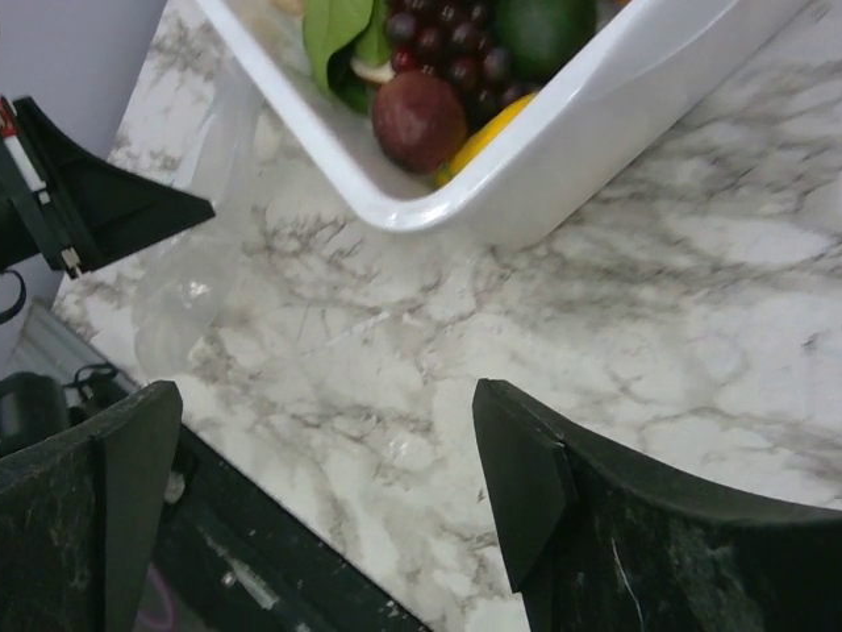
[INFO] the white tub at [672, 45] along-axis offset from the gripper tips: 146 mm
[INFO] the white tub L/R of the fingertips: right
